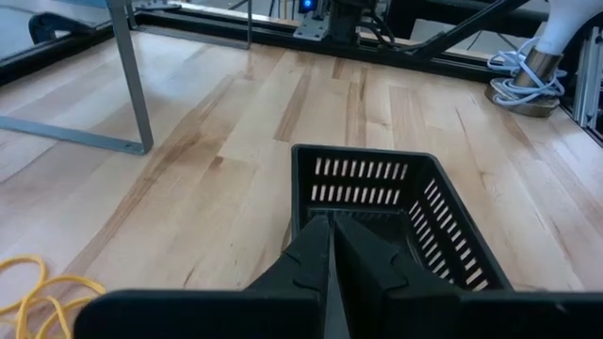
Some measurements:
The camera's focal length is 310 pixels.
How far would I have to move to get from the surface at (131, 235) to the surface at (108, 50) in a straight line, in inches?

14.4 in or so.

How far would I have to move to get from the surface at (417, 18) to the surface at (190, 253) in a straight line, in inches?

33.0 in or so.

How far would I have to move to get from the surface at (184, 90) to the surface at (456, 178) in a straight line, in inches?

12.9 in or so.

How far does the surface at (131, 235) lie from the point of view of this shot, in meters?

0.211 m, roughly.

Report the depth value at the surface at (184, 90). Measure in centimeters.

Estimated at 37.8 cm.

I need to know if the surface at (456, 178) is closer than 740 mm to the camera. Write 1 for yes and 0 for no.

1

